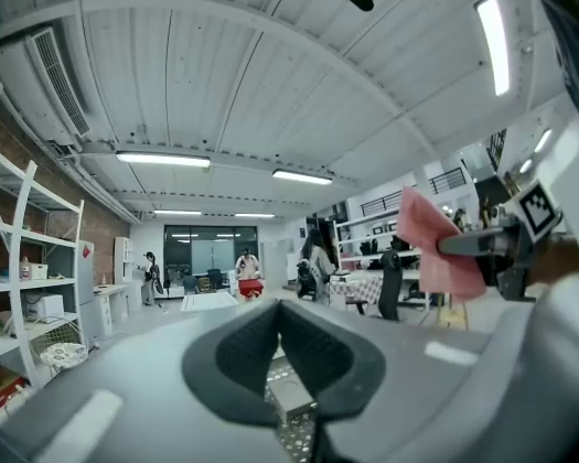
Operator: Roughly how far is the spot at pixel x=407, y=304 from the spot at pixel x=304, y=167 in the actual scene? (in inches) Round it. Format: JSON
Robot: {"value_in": 130}
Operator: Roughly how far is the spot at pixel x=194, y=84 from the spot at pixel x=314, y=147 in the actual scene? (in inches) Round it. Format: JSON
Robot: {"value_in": 76}
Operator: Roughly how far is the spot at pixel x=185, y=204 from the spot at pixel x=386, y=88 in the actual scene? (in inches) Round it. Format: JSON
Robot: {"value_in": 190}
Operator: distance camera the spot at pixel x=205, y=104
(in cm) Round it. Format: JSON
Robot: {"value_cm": 138}
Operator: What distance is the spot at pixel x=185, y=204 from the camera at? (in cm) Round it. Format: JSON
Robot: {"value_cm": 398}
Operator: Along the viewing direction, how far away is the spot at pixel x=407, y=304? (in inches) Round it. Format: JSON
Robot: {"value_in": 107}
